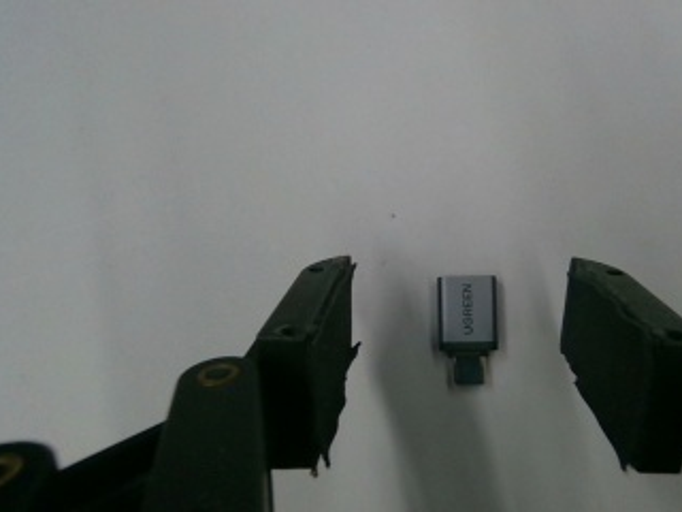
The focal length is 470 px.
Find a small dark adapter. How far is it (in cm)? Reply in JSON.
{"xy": [467, 318], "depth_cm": 11.3}
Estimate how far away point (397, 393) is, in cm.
11.8
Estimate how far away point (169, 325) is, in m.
0.126
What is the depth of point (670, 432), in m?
0.069
